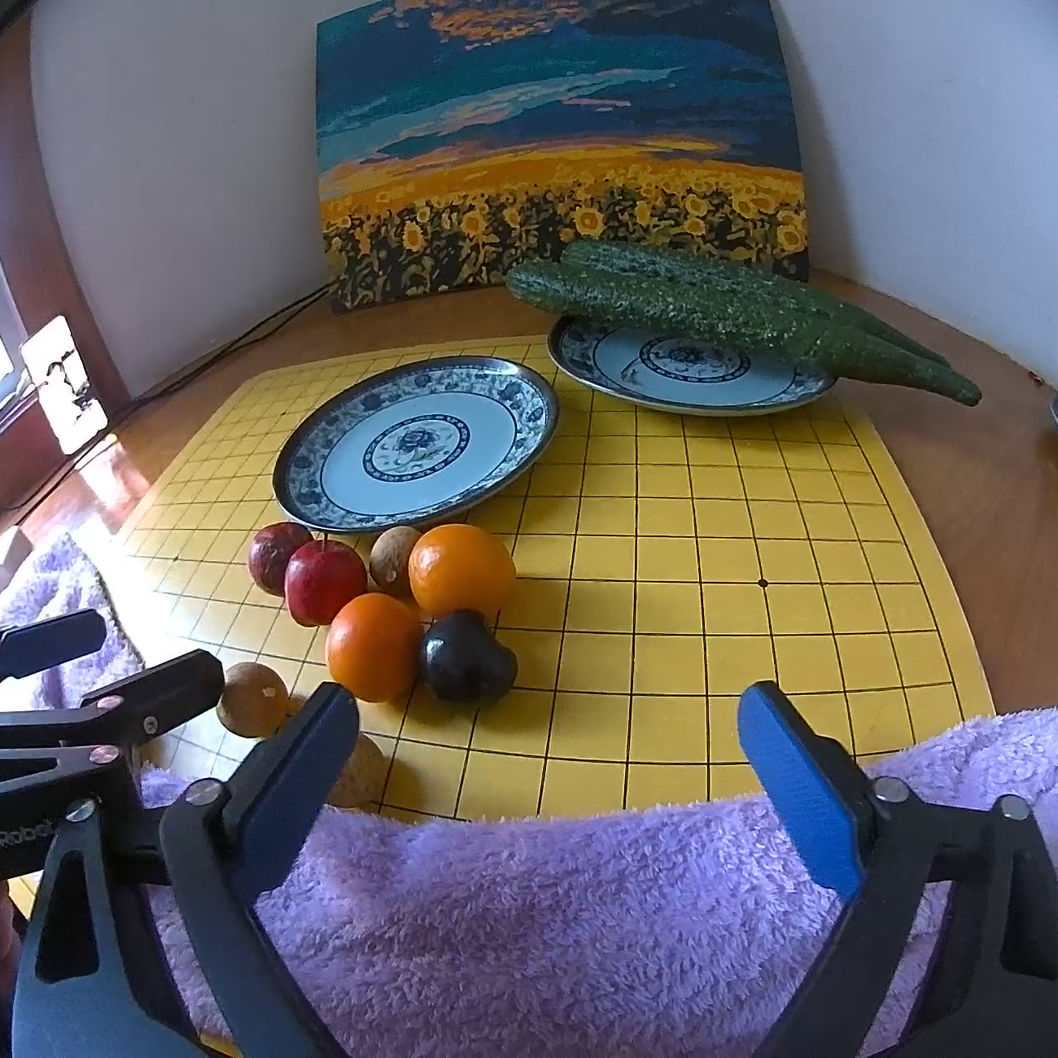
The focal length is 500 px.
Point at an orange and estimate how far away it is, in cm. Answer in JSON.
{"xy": [461, 567], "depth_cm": 15.3}
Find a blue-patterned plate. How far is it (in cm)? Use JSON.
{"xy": [425, 439], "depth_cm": 24.7}
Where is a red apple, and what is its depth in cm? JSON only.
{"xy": [325, 570], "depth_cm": 15.9}
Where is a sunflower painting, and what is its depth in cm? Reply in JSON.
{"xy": [492, 133], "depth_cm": 35.6}
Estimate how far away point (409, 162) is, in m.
0.373
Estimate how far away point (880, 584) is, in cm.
16.3
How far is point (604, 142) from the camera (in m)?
0.355
